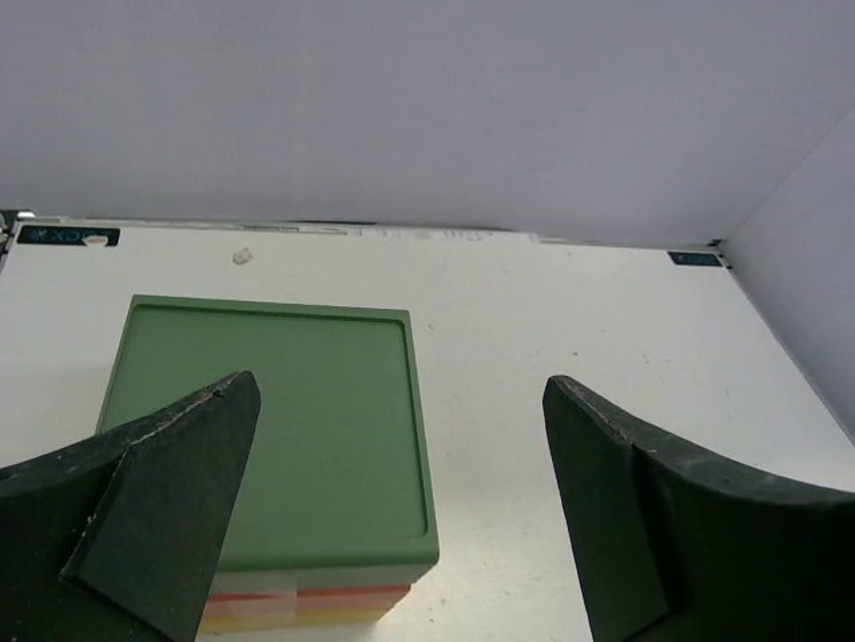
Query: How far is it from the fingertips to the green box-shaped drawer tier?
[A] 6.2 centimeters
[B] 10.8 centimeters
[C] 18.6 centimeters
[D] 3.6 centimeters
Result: [C] 18.6 centimeters
